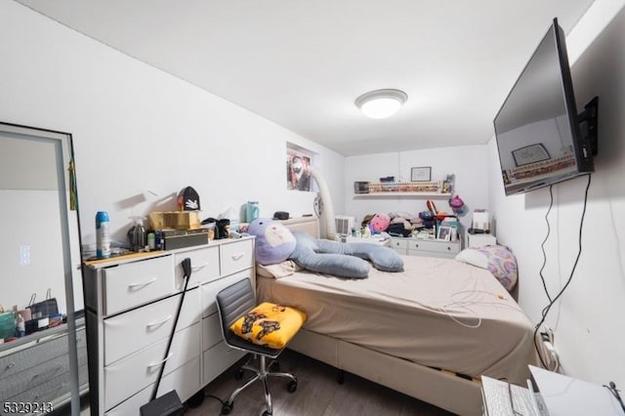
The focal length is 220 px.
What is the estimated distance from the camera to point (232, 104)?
2.19 metres

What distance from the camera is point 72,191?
47.5 inches

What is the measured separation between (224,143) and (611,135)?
2.41m

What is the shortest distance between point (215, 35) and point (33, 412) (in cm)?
214

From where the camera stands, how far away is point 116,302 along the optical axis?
110cm

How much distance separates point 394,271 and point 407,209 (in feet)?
8.49

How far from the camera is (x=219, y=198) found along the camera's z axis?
207 centimetres

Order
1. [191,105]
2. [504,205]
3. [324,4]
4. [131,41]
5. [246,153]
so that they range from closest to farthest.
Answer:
[324,4]
[131,41]
[191,105]
[246,153]
[504,205]

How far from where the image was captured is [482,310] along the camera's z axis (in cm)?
134

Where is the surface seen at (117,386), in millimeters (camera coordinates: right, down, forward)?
(-983, 899, 1119)

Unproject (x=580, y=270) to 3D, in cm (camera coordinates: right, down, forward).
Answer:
(134, 31, 111)

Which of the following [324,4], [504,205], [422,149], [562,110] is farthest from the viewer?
[422,149]

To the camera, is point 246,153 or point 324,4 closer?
point 324,4

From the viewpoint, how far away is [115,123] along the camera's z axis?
1406mm

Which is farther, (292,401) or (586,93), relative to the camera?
(292,401)

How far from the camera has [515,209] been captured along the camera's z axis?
2.31 m

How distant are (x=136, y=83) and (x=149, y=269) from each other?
126 cm

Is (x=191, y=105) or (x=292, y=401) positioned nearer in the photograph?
(x=292, y=401)

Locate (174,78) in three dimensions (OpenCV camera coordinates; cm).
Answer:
(-108, -101, 173)

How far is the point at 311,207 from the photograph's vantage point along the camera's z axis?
11.5 feet

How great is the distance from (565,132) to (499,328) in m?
1.01

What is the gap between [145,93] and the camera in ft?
5.12

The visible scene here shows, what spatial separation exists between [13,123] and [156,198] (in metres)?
0.72
